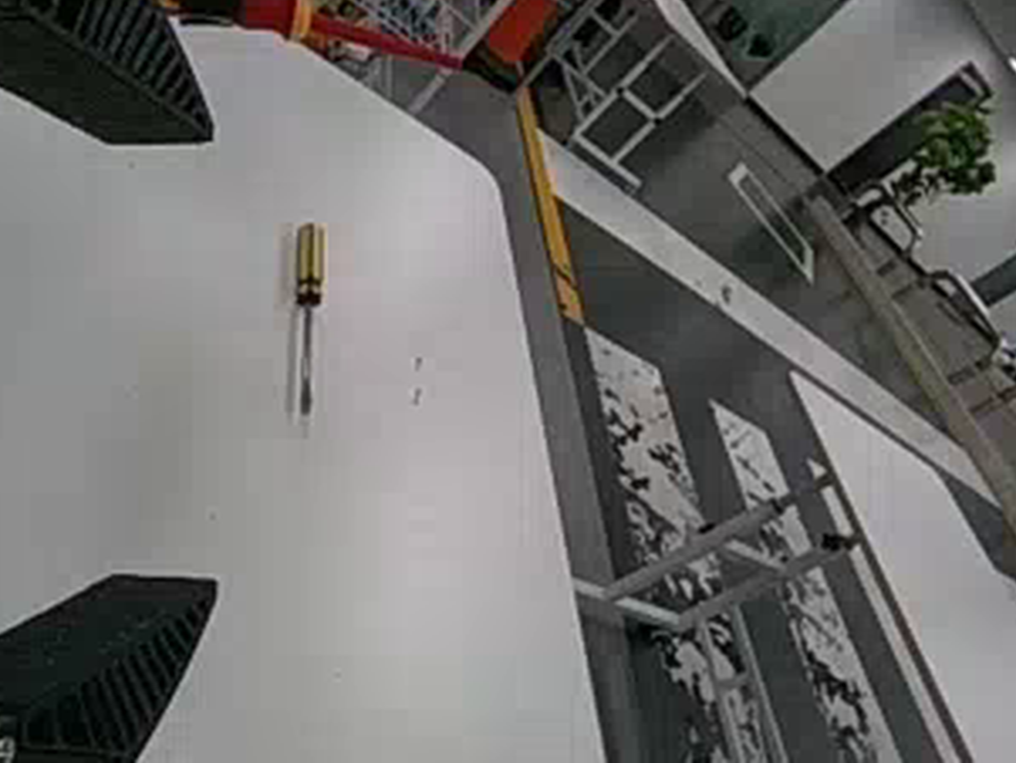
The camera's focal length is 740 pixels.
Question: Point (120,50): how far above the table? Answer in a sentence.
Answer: Measured up from the table, point (120,50) is at 0.27 meters.

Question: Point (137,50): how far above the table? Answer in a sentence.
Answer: Point (137,50) is 0.26 meters above the table.

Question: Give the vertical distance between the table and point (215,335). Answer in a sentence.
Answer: Point (215,335) is 0.00 meters above the table.

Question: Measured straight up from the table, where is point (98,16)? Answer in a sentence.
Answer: Relative to the table, the height of point (98,16) is 0.27 meters.

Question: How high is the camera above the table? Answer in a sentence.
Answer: The lens's height over the table is 0.35 meters.

